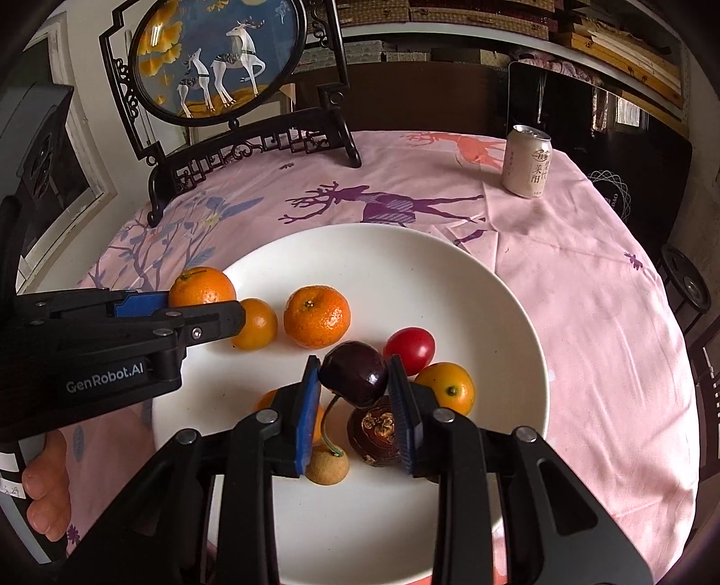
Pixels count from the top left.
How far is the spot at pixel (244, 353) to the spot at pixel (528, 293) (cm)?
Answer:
23.4
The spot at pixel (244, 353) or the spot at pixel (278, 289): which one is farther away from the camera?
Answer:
spot at pixel (278, 289)
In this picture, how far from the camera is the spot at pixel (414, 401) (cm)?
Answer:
8.6
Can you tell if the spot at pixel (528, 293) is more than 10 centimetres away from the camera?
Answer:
Yes
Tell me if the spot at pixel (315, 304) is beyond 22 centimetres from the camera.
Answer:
No
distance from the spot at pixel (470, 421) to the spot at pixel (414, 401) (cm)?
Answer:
2.0
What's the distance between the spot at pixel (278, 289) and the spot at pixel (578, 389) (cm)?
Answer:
24.9
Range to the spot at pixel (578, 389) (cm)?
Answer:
14.2
